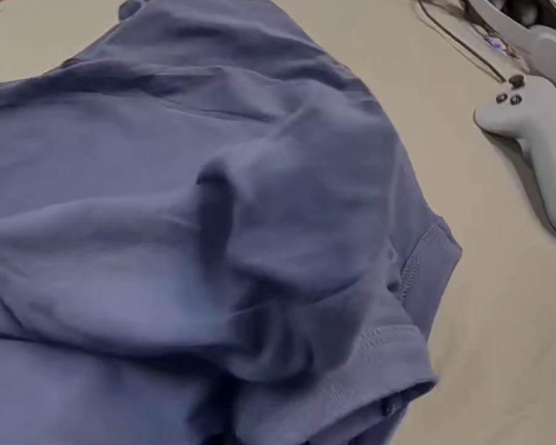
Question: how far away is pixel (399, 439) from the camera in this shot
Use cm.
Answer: 10.2 centimeters

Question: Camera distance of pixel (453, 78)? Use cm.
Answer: 27.5 centimeters

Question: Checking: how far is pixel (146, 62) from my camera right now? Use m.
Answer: 0.214 meters

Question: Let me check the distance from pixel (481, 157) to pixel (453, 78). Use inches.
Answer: 4.3 inches

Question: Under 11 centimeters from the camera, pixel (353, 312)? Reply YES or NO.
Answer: YES

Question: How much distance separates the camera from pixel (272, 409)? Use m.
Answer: 0.088 meters

